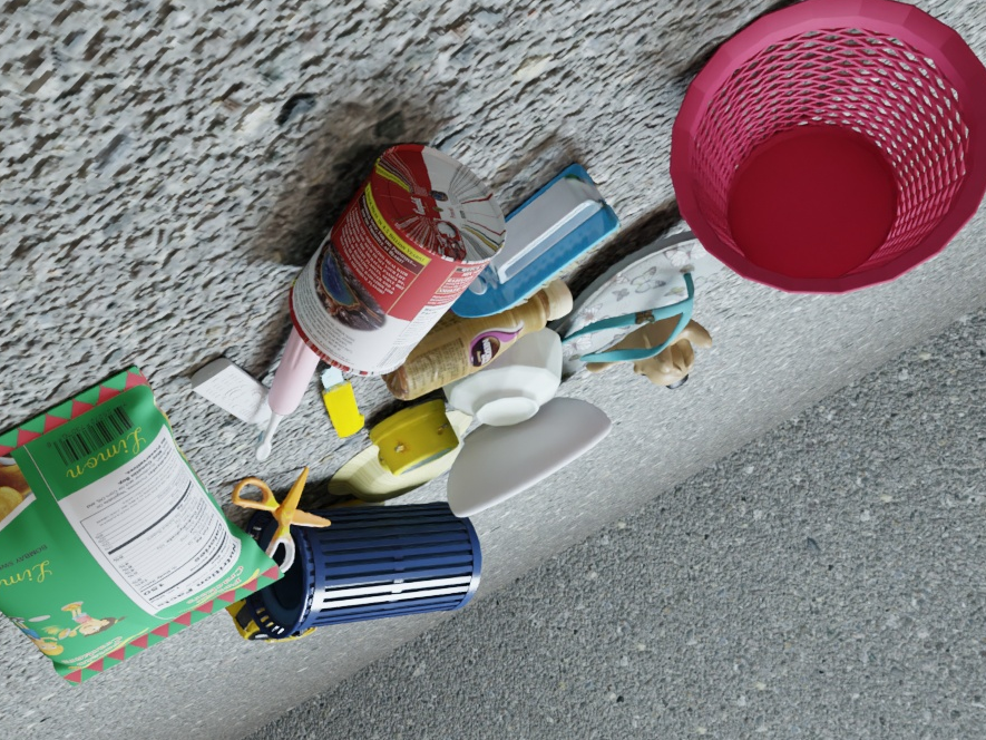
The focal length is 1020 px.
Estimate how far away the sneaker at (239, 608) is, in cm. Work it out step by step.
Edge pixels: (242, 637), (381, 504)
True size across the view ≈ 23.0 cm
Apparent size = √((381 - 242)² + (637 - 504)²) = 192 px
Depth = focal length · true size / apparent size = 1020 · 23.0 / 192 = 122.2 cm
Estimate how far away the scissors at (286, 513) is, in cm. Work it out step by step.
Edge pixels: (237, 483), (291, 565)
True size across the view ≈ 9.7 cm
Apparent size = √((291 - 237)² + (565 - 483)²) = 98 px
Depth = focal length · true size / apparent size = 1020 · 9.7 / 98 = 101.0 cm
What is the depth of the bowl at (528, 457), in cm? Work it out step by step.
Edge pixels: (447, 500), (606, 414)
True size across the view ≈ 17.7 cm
Apparent size = √((606 - 447)² + (500 - 414)²) = 181 px
Depth = focal length · true size / apparent size = 1020 · 17.7 / 181 = 99.7 cm
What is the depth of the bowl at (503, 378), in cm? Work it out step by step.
Edge pixels: (449, 407), (559, 338)
True size across the view ≈ 11.7 cm
Apparent size = √((559 - 449)² + (407 - 338)²) = 130 px
Depth = focal length · true size / apparent size = 1020 · 11.7 / 130 = 91.8 cm
